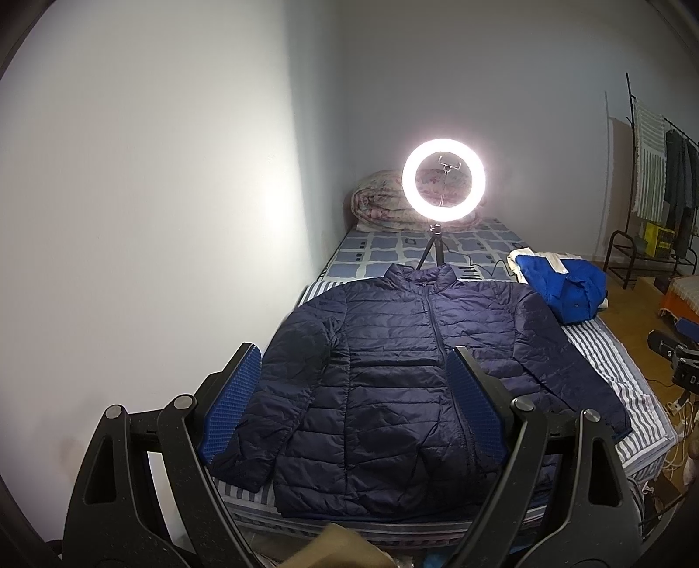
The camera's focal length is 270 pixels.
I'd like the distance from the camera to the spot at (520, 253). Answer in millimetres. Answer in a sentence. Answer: The estimated depth of the spot at (520, 253) from the camera is 863 mm.
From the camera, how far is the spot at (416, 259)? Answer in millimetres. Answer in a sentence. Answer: In this image, the depth of the spot at (416, 259) is roughly 1117 mm.
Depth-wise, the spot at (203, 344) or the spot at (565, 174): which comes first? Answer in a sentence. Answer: The spot at (203, 344) and the spot at (565, 174) differ in depth, and the closer of them is the spot at (203, 344).
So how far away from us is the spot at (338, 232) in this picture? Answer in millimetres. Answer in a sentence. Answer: The camera sees the spot at (338, 232) at a depth of 1386 mm.
